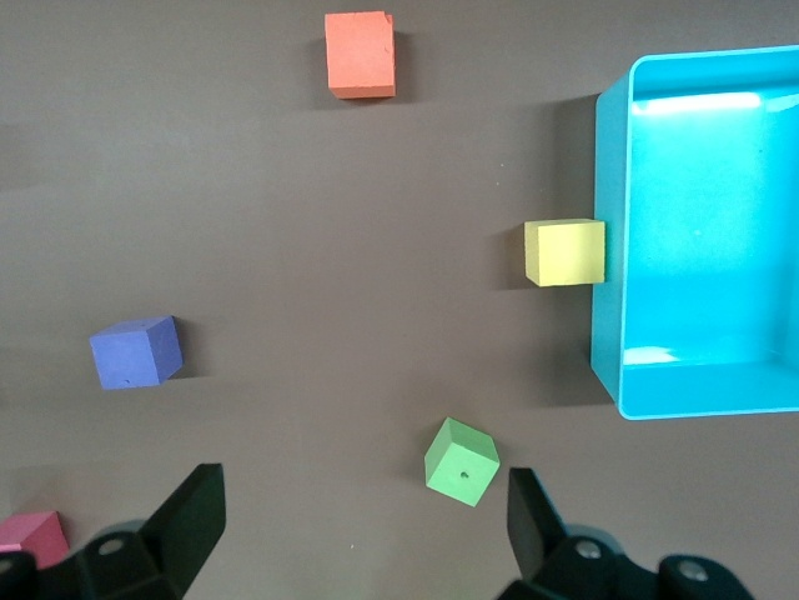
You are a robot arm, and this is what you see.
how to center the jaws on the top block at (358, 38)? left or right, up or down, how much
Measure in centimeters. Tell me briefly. 2.5 centimeters left and 26.1 centimeters up to line up with the top block at (358, 38).
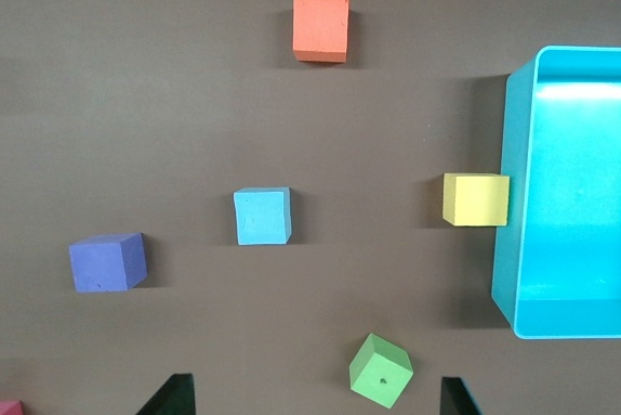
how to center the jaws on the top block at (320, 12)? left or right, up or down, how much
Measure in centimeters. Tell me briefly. 1.7 centimeters left and 26.4 centimeters up to line up with the top block at (320, 12).
